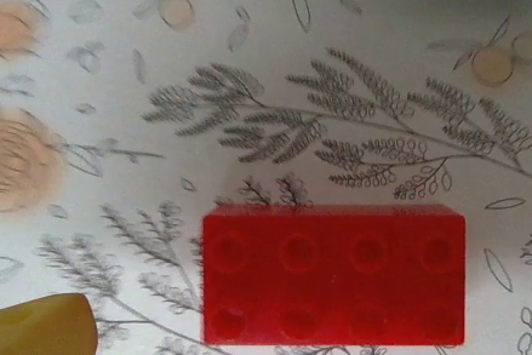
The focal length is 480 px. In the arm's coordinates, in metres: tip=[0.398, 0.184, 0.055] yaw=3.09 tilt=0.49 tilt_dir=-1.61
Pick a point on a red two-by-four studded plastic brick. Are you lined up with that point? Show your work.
Red two-by-four studded plastic brick: pixel (333, 274)
Going straight down, the gripper lands at: (325, 290)
Offset right in the image ~ 0.002 m
Offset up in the image ~ 0.004 m
Image right, in the arm's axes = (cos(yaw), sin(yaw)) = (cos(3.09), sin(3.09)) = (-0.999, 0.052)
Image up, in the arm's axes = (-sin(yaw), cos(yaw)) = (-0.052, -0.999)
Move = offset right * image right + offset up * image up = 0.002 * (-0.999, 0.052) + 0.004 * (-0.052, -0.999) = (-0.002, -0.004) m
Goal = tip + move = (0.398, 0.184) + (-0.002, -0.004) = (0.396, 0.180) m
Distance to move = sqrt((-0.002)**2 + (-0.004)**2) = 0.004 m
Lined up (within 0.02 m)? 0.004 < 0.02, so yes
